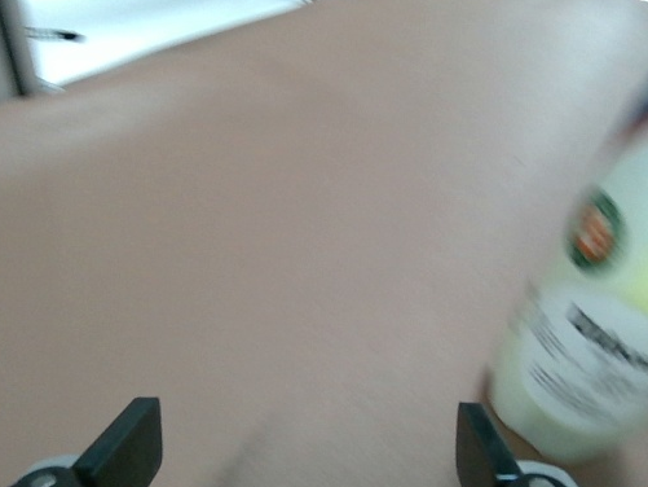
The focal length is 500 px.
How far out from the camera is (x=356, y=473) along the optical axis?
221mm

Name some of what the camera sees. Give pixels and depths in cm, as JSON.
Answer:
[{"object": "can", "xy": [622, 315], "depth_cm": 17.1}]

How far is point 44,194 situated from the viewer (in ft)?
1.09

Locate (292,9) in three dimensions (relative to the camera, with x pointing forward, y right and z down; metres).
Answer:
(0.687, -0.042, -0.321)

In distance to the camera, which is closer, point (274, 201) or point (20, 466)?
point (20, 466)

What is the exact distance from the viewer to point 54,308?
26.6cm

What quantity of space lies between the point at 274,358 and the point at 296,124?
0.824 ft

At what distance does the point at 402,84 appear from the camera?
547mm

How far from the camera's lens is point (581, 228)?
183 mm

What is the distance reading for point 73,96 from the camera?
43.0 centimetres

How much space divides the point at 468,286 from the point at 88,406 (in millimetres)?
225

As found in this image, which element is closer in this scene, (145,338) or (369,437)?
(369,437)

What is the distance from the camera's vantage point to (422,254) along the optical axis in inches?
13.42

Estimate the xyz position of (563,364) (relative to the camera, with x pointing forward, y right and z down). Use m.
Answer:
(0.199, 0.097, 0.049)

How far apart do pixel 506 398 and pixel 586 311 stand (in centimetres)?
7.4

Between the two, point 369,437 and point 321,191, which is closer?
point 369,437

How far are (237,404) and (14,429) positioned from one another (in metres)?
0.09

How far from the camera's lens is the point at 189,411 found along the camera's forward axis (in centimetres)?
23.3
